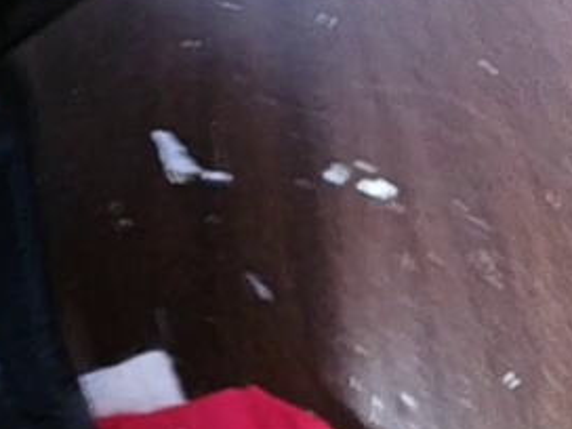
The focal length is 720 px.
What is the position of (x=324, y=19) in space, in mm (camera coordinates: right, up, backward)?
(7, 33, -121)

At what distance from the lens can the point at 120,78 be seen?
133mm

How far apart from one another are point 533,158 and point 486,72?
0.62 inches

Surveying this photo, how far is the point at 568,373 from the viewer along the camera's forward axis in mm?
92

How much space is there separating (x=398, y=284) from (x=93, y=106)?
0.224 ft

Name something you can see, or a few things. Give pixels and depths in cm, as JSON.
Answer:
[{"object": "white strip", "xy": [137, 381], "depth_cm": 10.6}]

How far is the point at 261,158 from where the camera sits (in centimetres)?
11.8

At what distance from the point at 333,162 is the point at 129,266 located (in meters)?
0.039

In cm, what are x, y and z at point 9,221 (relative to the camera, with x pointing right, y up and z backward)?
(-3.5, -0.1, -8.7)

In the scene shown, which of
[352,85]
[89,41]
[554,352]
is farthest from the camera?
[89,41]

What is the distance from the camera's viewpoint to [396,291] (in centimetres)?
10.4

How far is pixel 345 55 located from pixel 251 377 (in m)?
0.055

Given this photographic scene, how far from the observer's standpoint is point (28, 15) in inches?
3.96

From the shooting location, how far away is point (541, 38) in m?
0.107

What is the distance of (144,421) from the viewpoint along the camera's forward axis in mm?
88

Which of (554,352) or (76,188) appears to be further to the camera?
(76,188)

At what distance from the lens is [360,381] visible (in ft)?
0.335
